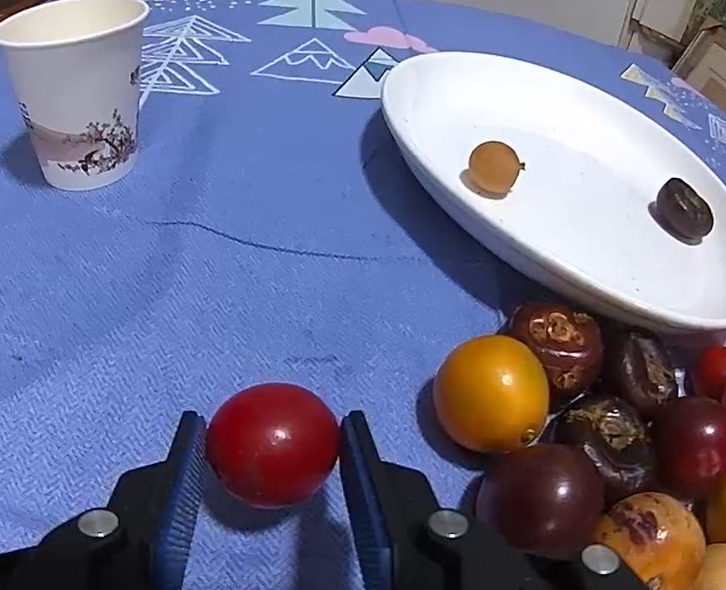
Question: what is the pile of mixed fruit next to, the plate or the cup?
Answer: the pile of fruit is next to the plate.

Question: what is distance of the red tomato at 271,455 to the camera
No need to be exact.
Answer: ~11 centimeters

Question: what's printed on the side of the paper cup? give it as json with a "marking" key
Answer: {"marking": "a dark tree or branch design"}

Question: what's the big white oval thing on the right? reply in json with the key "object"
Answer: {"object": "plate"}

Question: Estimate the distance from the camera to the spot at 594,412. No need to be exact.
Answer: ~17 centimeters

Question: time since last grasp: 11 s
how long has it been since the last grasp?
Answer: 11 seconds

